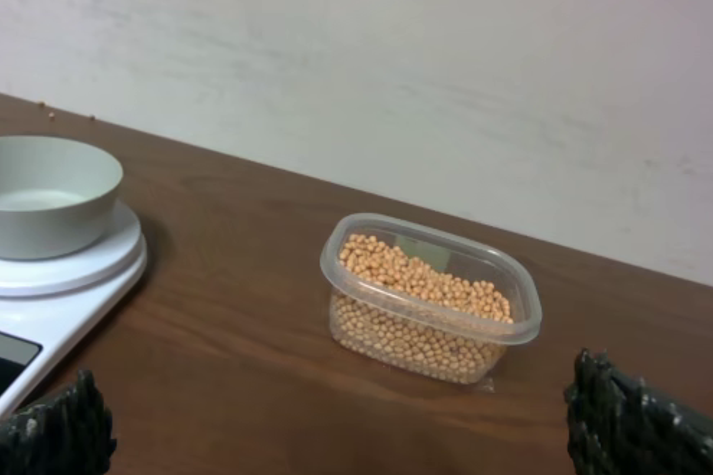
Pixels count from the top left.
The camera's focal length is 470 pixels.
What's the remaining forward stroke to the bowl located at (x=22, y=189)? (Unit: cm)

27.6

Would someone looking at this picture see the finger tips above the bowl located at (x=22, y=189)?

no

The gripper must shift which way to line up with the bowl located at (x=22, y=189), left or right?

left

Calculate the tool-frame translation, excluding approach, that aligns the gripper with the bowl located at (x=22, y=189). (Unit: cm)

24.1 to the left and 3.9 down

